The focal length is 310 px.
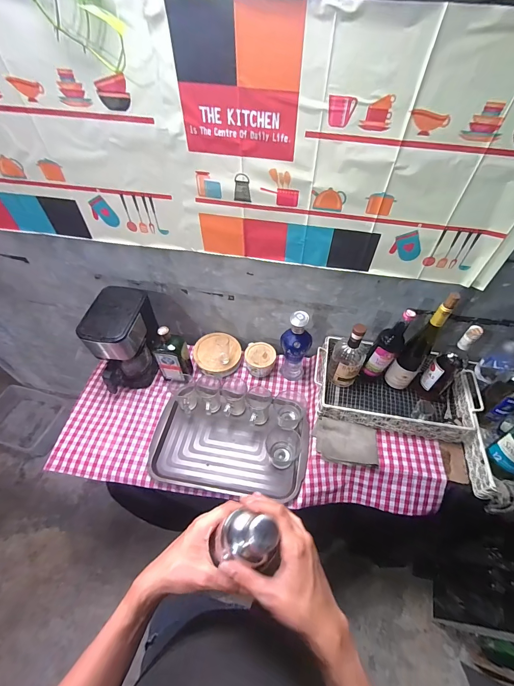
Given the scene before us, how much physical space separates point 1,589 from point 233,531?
1.442 m

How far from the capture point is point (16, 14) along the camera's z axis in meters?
0.528

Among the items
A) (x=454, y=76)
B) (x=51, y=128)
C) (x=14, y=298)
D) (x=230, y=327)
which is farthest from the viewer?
(x=14, y=298)

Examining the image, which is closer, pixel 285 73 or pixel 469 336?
pixel 285 73

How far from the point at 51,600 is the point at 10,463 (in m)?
0.646

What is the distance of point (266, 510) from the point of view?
36.1 centimetres

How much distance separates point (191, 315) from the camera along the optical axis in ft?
3.341

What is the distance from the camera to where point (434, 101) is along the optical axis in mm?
513

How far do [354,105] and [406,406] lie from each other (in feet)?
2.381

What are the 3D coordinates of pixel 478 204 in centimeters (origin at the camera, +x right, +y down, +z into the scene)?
(44.0, -27.0, 60.9)

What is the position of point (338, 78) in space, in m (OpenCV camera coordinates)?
(0.133, -0.424, 0.517)

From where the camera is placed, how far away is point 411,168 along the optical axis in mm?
588

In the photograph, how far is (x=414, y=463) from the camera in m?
0.773

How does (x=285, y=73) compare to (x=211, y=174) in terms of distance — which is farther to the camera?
(x=211, y=174)

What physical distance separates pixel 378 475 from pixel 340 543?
0.664 meters

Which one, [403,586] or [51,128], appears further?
[403,586]

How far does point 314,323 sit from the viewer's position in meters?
0.935

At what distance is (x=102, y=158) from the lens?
0.695 meters

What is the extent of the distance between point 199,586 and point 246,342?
728 millimetres

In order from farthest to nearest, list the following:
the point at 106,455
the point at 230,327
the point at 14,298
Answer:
the point at 14,298 > the point at 230,327 > the point at 106,455

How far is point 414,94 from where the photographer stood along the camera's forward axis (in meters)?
0.511

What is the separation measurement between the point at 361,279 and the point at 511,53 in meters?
0.430

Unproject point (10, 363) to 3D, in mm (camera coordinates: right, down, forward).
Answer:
(-1134, 100, 1451)
